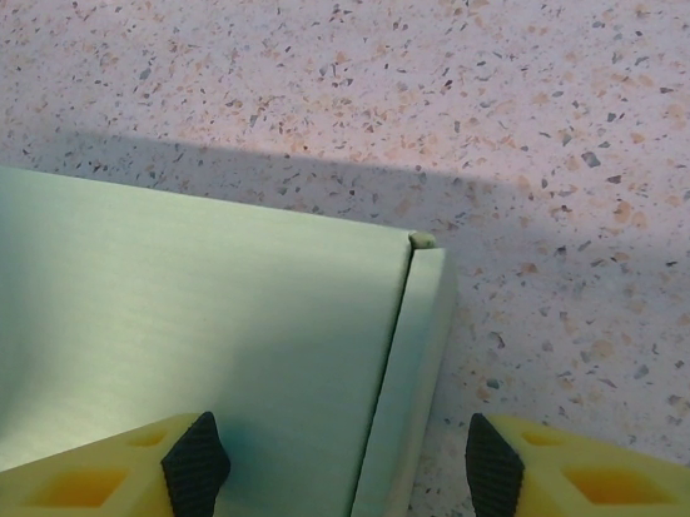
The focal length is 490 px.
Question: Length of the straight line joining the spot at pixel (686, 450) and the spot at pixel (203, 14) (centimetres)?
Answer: Approximately 19.6 cm

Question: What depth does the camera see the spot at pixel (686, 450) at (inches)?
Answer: Approximately 4.1 in

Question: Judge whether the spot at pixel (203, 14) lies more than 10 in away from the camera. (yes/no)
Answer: No

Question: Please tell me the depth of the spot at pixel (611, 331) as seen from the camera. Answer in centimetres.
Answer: Approximately 11.4 cm

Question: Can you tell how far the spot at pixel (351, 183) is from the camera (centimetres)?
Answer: Approximately 14.3 cm

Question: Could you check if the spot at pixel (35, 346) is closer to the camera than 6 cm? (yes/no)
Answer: No

